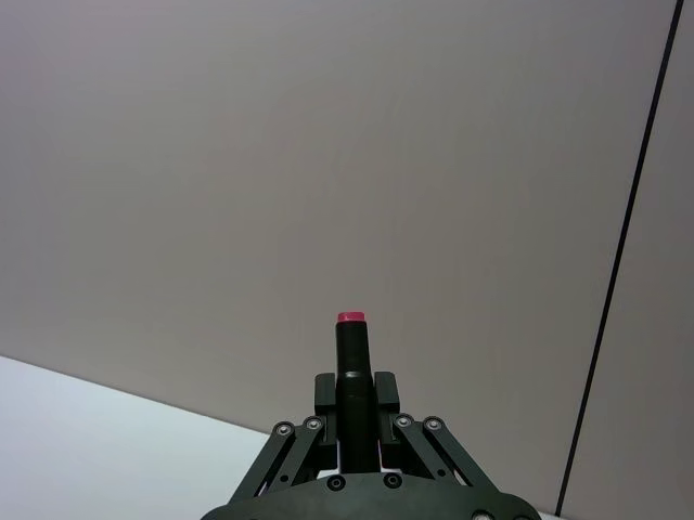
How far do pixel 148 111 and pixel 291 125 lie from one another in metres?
0.16

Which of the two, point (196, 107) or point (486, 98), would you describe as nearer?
point (486, 98)

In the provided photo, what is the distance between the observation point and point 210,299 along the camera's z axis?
18.66 inches

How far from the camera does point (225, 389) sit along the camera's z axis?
19.70 inches

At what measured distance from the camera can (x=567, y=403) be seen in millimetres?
382

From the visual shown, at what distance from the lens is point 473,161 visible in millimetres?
354

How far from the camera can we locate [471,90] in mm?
341

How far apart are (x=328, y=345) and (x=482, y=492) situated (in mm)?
350

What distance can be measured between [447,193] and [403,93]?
0.09m

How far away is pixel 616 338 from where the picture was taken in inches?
13.94

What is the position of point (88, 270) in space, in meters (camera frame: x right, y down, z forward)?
(-0.313, 0.012, 0.517)

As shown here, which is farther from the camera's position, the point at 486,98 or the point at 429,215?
the point at 429,215

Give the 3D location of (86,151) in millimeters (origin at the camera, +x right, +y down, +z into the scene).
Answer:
(-287, -122, 470)

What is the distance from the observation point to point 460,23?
1.086 ft

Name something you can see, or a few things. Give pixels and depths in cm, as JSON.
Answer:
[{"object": "pen", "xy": [352, 355], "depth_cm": 15.8}]

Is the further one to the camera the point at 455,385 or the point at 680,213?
the point at 455,385

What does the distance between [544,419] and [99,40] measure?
0.57 meters

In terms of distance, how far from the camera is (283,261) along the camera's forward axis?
1.423 feet
